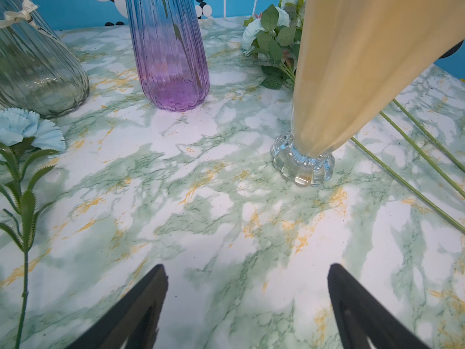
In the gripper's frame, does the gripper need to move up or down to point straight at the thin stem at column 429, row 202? down
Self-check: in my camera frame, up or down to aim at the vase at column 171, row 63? up
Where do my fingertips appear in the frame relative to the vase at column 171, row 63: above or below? below
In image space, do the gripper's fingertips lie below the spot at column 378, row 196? yes
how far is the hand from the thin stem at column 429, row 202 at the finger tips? 30.7cm
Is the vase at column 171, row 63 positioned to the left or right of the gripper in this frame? left
